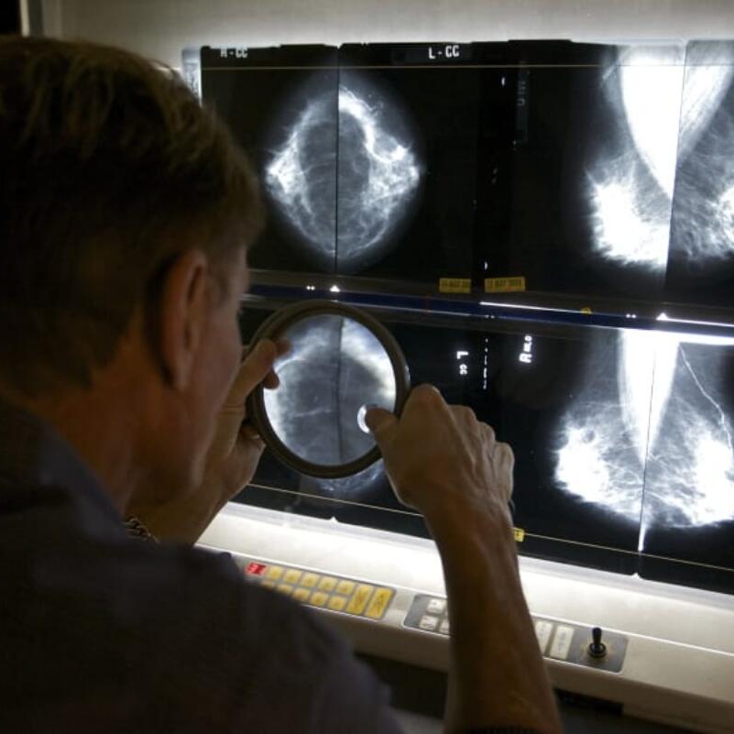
What's the range from the camera to the round magnifier frame?

The depth is 96.2 centimetres.

Not the length, the width: how wide is the round magnifier frame?

12.6 centimetres, roughly.

Determine whether the magnifying glass is narrower than 25 centimetres. (Y/N)

Y

